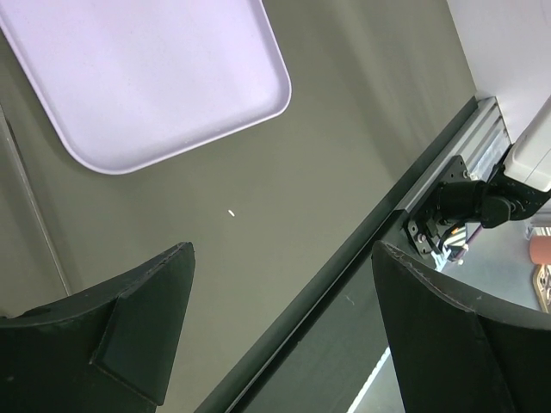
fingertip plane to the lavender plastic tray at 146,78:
7.0 inches
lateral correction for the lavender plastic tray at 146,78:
Left by 4.5 inches
